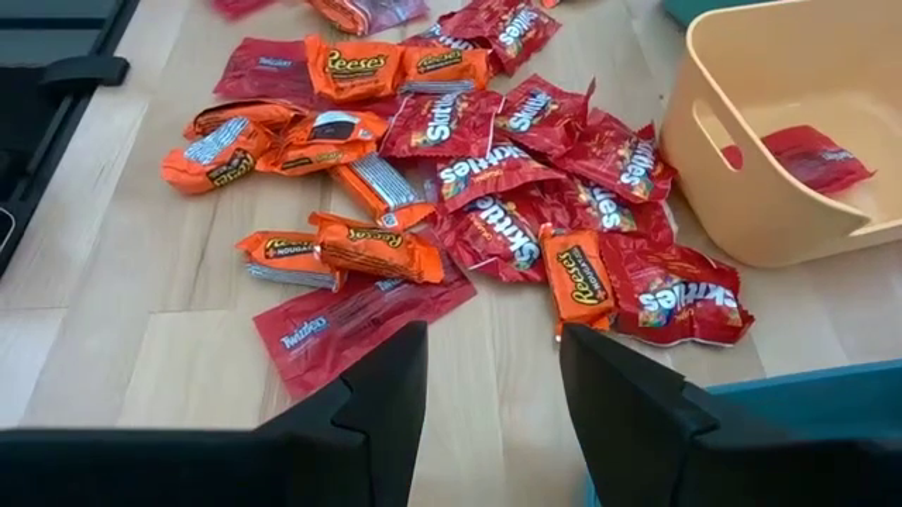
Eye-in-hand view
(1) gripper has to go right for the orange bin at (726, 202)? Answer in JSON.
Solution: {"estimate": true}
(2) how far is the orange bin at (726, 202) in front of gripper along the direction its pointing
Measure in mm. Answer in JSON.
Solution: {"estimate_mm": 145}
